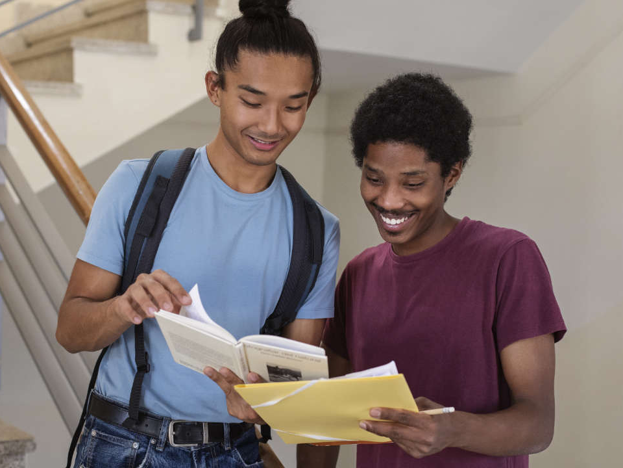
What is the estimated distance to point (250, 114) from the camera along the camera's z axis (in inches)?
47.6

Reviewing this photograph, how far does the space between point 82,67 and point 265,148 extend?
2049 millimetres

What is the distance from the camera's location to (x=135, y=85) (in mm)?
3054

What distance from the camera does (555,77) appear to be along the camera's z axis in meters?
3.30

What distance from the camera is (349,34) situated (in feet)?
9.90

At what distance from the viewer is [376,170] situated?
1.28m

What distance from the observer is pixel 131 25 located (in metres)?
3.27

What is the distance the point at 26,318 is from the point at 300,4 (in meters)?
1.51

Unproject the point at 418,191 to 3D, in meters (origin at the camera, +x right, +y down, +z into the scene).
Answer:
(0.18, -0.07, 1.26)

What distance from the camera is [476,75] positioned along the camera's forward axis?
3650mm

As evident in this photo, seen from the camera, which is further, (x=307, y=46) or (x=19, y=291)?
(x=19, y=291)

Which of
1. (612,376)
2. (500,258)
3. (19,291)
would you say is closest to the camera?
(500,258)

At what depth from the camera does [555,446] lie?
3.33m

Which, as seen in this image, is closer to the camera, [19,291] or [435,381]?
[435,381]

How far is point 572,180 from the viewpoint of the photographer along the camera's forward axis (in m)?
3.24

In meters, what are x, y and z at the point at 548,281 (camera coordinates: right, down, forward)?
(0.37, 0.07, 1.19)

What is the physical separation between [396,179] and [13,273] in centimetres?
144

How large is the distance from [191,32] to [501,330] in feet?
7.49

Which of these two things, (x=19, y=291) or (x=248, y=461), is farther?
(x=19, y=291)

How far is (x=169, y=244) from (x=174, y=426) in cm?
29

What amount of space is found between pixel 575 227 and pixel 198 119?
2.16 m

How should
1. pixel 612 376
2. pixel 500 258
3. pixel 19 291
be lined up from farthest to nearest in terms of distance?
pixel 612 376 > pixel 19 291 > pixel 500 258

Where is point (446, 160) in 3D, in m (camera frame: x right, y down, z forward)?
(0.23, -0.12, 1.29)
